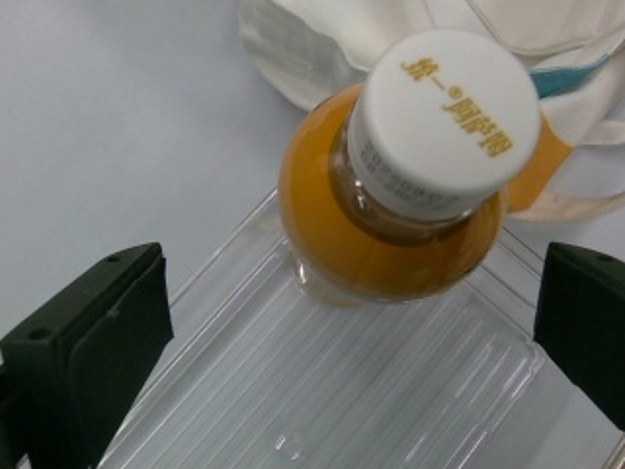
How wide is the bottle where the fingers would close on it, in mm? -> 53 mm
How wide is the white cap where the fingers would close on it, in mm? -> 32 mm
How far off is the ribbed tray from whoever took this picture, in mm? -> 220 mm
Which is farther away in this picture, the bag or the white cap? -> The bag
